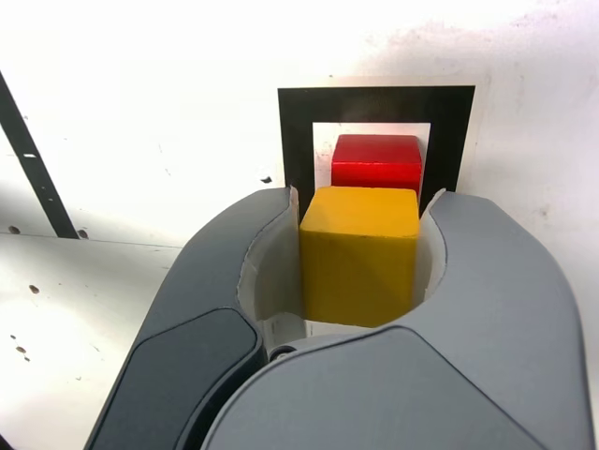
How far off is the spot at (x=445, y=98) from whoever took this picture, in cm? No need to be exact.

It's 18 cm away.

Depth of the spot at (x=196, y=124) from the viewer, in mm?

I'd estimate 211 mm.

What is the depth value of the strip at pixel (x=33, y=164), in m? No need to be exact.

That's 0.25 m.

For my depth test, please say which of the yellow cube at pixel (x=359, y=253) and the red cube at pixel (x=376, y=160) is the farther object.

The red cube.

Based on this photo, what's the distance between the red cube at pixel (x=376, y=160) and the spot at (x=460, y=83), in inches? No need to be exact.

Around 2 in, point to point.

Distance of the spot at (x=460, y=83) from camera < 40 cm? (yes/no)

Yes.

